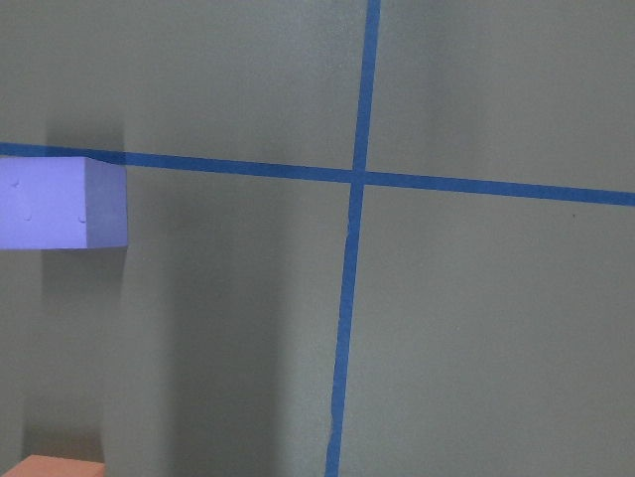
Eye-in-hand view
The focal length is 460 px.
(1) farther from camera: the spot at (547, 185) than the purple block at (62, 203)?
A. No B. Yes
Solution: B
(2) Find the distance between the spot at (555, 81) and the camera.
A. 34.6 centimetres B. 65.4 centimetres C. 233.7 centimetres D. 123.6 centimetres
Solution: A
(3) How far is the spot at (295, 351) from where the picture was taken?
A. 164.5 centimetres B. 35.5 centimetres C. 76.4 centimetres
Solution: B
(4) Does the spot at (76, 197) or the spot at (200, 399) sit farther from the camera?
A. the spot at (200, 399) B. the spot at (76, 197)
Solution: A
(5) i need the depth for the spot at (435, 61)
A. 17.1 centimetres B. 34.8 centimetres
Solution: B
